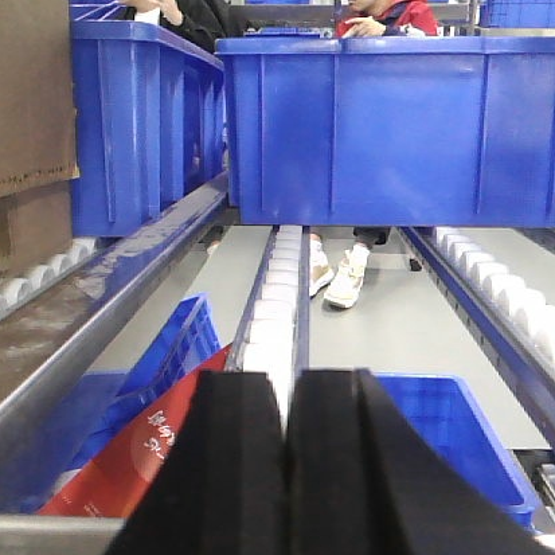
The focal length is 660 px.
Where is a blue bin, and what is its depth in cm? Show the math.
Location: (382, 129)
Endpoints: (413, 224), (414, 37)
Apparent span = sqrt((414 - 413)^2 + (224 - 37)^2) = 187 px
Real span ≈ 17.1 cm
Distance = focal length * real span / apparent span = 660 * 17.1 / 187 = 60.4 cm
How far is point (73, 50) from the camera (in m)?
0.50
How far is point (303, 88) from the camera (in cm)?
61.3
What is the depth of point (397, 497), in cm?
7.7
